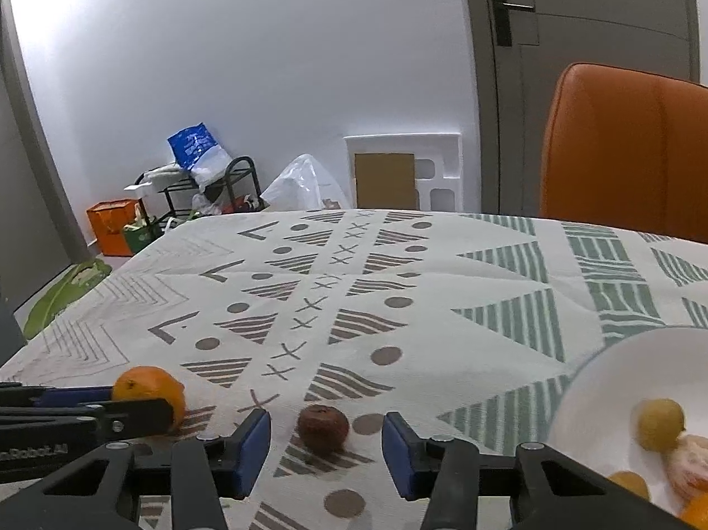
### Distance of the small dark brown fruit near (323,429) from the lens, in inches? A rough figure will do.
8in, roughly.

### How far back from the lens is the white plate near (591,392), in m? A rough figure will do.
The white plate near (591,392) sits about 0.16m away.

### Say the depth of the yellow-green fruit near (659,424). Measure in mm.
Roughly 144mm.

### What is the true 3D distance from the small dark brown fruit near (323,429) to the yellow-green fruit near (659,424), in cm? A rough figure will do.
Close to 17cm.

